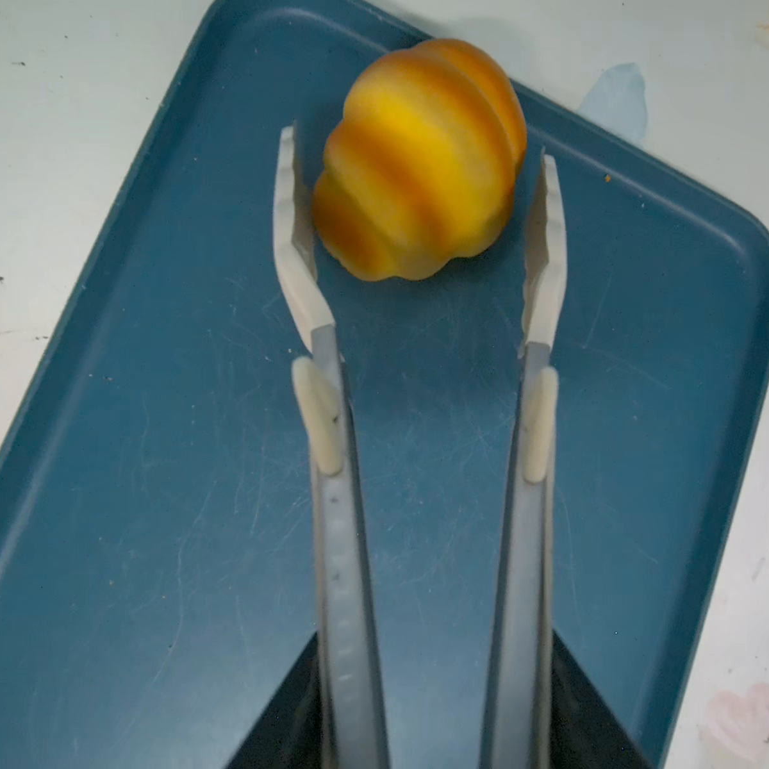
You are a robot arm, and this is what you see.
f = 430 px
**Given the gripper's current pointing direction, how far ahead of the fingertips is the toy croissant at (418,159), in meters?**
0.095

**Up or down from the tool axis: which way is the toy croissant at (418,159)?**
up

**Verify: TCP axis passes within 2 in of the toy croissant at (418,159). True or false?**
False

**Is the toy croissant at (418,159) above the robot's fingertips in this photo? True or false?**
True

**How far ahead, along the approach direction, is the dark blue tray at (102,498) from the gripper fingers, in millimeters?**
66

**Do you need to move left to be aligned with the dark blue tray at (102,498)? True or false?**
True

